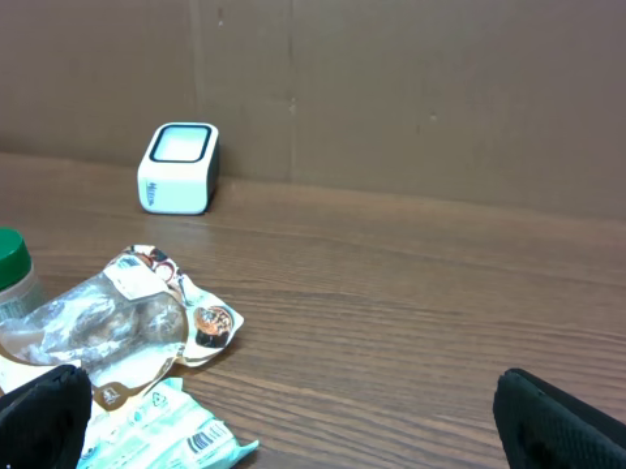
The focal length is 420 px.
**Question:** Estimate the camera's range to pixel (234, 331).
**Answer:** 33.2 centimeters

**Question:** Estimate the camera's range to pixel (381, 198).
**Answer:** 60.3 centimeters

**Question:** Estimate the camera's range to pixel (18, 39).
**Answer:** 64.3 centimeters

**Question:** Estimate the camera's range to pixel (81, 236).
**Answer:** 48.9 centimeters

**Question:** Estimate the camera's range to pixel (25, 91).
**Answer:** 68.5 centimeters

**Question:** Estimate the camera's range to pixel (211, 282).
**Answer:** 42.0 centimeters

